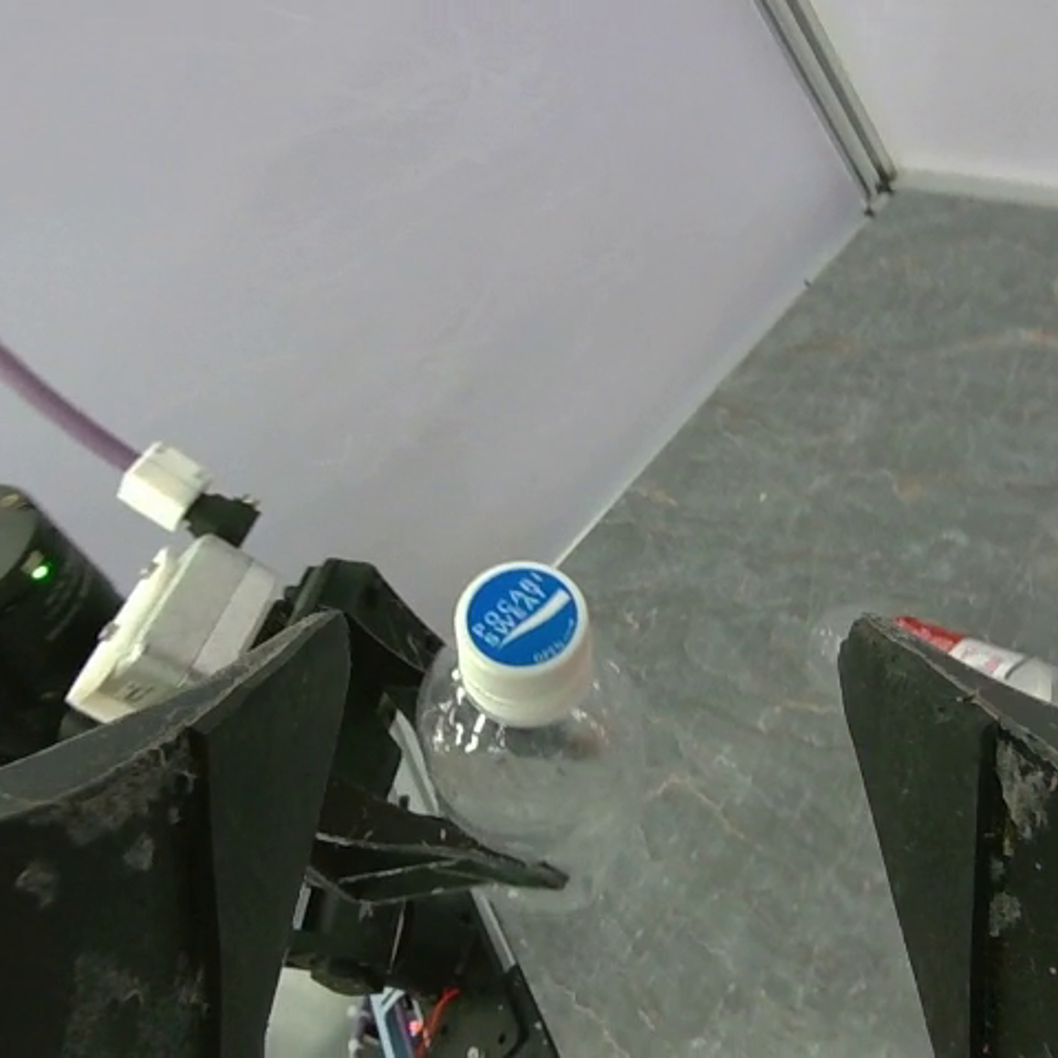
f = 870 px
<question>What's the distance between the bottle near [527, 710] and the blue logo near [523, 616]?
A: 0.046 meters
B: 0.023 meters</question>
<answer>B</answer>
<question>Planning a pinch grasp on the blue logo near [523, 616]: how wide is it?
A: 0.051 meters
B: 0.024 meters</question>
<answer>B</answer>
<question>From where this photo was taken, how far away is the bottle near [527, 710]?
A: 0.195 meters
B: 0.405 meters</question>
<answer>A</answer>
